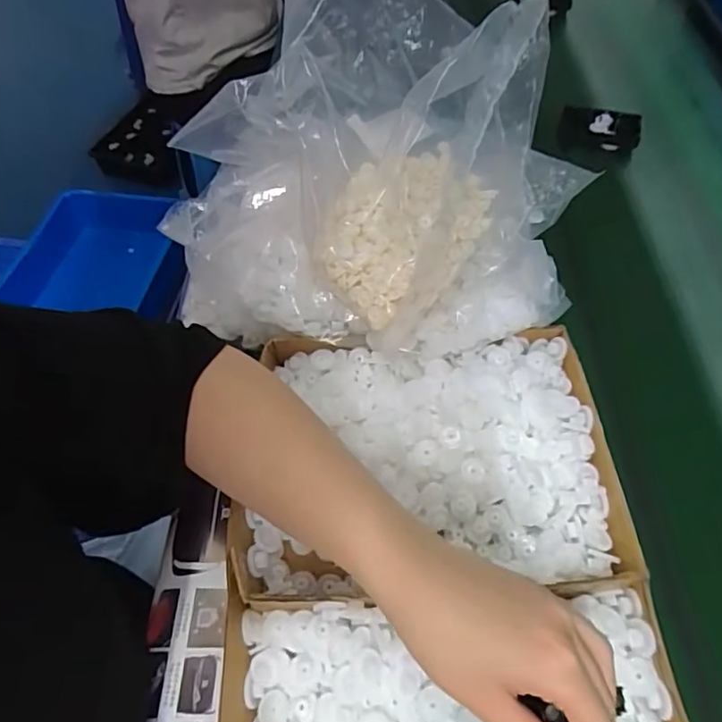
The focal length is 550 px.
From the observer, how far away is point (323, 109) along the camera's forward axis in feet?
1.322

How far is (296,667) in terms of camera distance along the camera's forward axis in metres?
0.362

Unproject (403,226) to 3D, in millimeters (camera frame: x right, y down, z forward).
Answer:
(34, -109, 433)

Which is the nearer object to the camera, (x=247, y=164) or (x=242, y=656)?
(x=242, y=656)

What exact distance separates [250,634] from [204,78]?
88.3 cm

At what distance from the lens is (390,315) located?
0.424 metres

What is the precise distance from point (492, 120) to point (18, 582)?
0.485 m

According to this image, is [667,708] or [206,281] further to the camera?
[206,281]

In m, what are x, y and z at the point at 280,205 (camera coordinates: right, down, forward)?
(-0.071, -0.137, 0.472)

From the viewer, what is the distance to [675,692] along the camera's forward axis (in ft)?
1.103

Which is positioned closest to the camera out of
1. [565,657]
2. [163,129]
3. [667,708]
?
[565,657]

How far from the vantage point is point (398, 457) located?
0.422 meters

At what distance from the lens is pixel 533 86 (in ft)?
1.376

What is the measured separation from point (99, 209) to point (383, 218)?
80.7 cm

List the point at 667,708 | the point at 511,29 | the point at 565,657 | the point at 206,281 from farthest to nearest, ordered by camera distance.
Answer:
the point at 206,281 > the point at 511,29 > the point at 667,708 > the point at 565,657

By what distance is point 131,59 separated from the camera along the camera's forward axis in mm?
1490

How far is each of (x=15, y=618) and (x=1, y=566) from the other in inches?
1.43

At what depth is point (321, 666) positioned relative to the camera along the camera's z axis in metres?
0.367

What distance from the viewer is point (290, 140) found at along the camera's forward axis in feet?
1.393

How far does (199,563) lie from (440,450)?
0.196 meters

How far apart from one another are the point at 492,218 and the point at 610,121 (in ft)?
1.018

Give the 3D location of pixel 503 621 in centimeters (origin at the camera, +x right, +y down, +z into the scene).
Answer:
(7.1, 12.9, 28.1)

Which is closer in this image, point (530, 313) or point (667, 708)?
point (667, 708)
